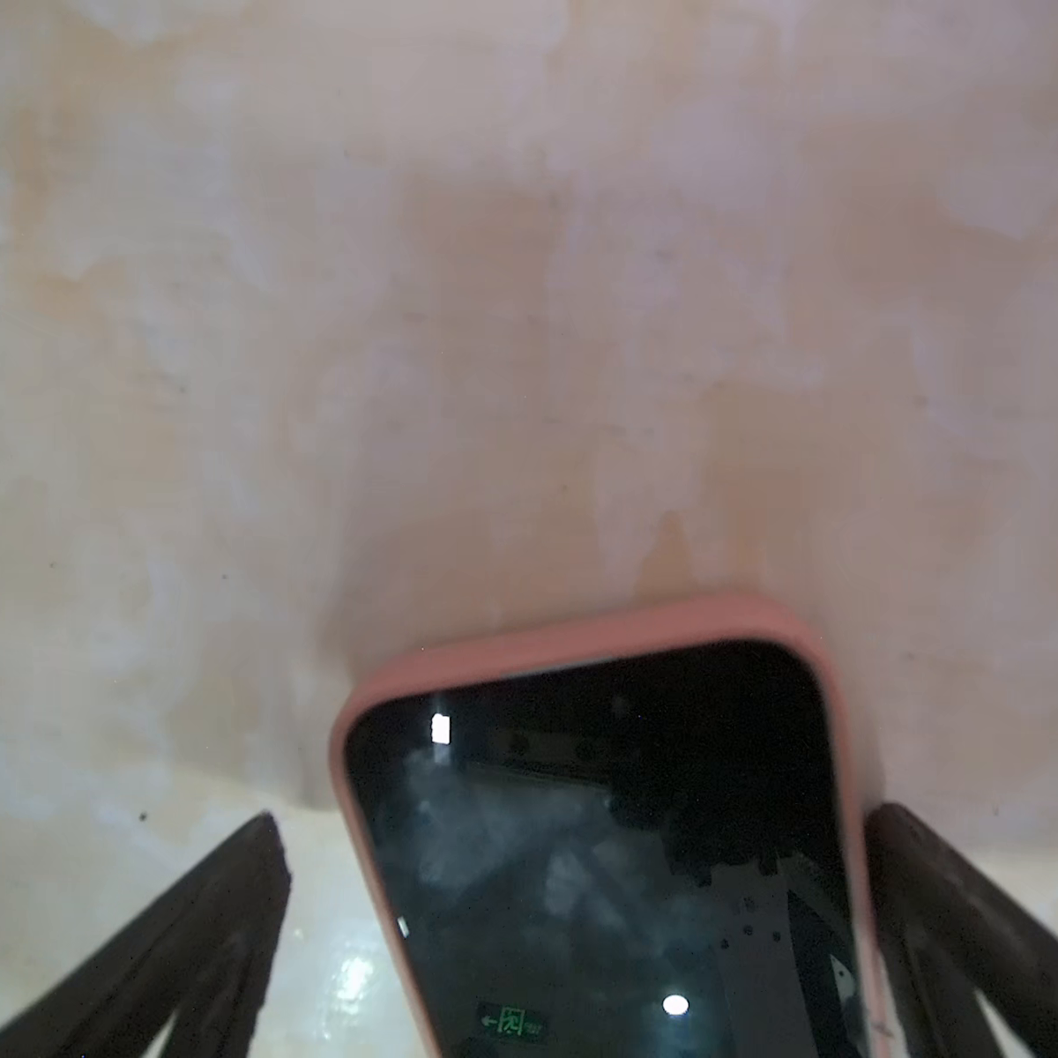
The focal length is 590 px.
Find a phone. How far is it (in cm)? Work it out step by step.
Pixel: (594, 787)
Opposite edges: (373, 896), (859, 817)
Size in the image = √((859 - 373)² + (896 - 817)²) = 492 px
True size ≈ 7.7 cm
Distance from the camera = focal length × true size / size in the image = 590 × 7.7 / 492 = 9.2 cm
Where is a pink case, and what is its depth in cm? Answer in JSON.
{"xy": [712, 619], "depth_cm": 8.3}
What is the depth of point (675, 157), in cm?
7.6
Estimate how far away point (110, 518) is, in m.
0.094
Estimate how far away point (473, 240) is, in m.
0.080
